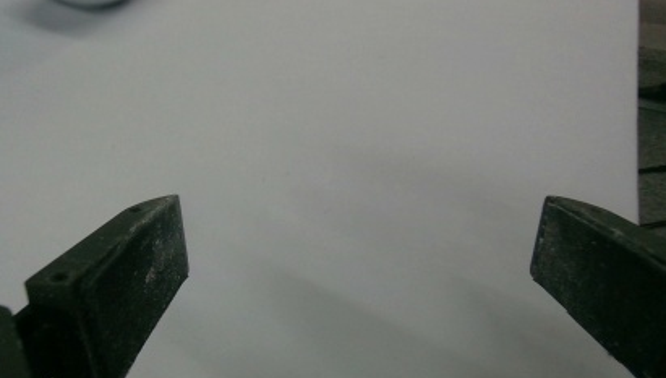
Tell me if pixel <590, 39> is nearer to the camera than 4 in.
No.
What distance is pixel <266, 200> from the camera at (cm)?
14.8 cm.
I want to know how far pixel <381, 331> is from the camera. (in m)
0.112 m.
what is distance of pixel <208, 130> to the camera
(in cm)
17.9 cm.
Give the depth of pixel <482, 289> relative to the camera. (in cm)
11.6 cm.
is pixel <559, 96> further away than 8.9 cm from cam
Yes.
